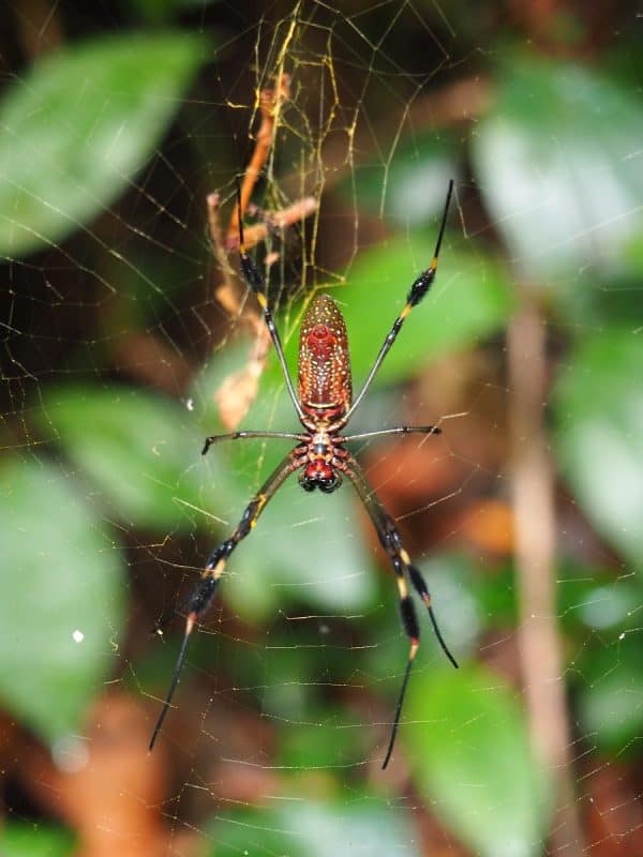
Which sits in front relative to the camera, the spider at pixel (x=320, y=454) or the spot at pixel (x=198, y=203)? Reply in plain English. Answer: The spider at pixel (x=320, y=454) and the spot at pixel (x=198, y=203) differ in depth, and the closer of them is the spider at pixel (x=320, y=454).
Say whether the spot at pixel (x=622, y=213) sits closer to the lens than the spot at pixel (x=553, y=352) does. Reply YES or NO. Answer: YES.
In three-dimensional space, how far apart are the spider at pixel (x=320, y=454) and the twig at pixel (x=255, y=235)? Reply in plain English. Answer: The spider at pixel (x=320, y=454) and the twig at pixel (x=255, y=235) are 46 millimetres apart.
What depth does the camera see the twig at pixel (x=255, y=235) at? Reply in plain English. Answer: In camera coordinates, the twig at pixel (x=255, y=235) has a depth of 254 millimetres.
Looking at this photo, what's the depth of the spot at pixel (x=279, y=510)? Reply in plain English. Answer: The distance from the camera to the spot at pixel (x=279, y=510) comes out to 234 millimetres.
what is distance between the spot at pixel (x=622, y=213) and the spot at pixel (x=279, y=510)
Reply in plain English. Answer: From the spot at pixel (x=622, y=213) to the spot at pixel (x=279, y=510) it is 84 millimetres.
What distance is there between the spot at pixel (x=553, y=352) and the spot at pixel (x=198, y=203)? Reply in plain English. Answer: The estimated distance from the spot at pixel (x=198, y=203) to the spot at pixel (x=553, y=352) is 96 millimetres.
